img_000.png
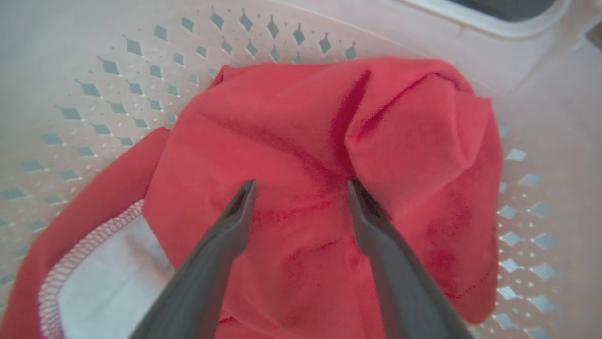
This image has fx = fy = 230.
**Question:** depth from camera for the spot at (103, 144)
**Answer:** 11.1 cm

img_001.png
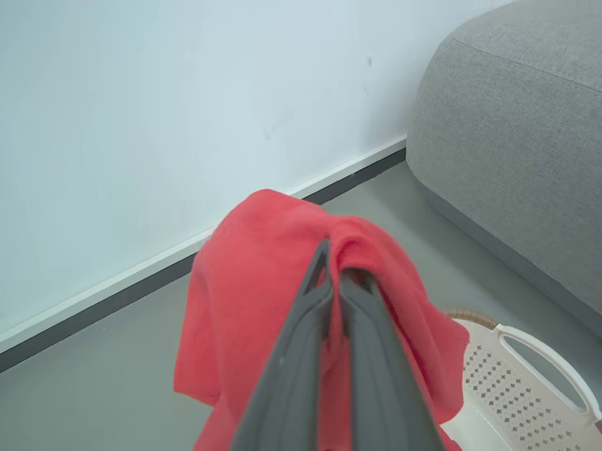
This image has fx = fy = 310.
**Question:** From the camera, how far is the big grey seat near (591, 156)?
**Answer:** 27.2 cm

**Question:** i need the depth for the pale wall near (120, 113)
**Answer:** 38.8 cm

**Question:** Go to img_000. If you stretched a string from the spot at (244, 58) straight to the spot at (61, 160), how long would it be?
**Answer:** 9.8 cm

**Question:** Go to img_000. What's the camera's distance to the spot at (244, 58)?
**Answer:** 11.8 cm

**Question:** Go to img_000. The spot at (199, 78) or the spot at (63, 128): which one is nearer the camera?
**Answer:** the spot at (63, 128)

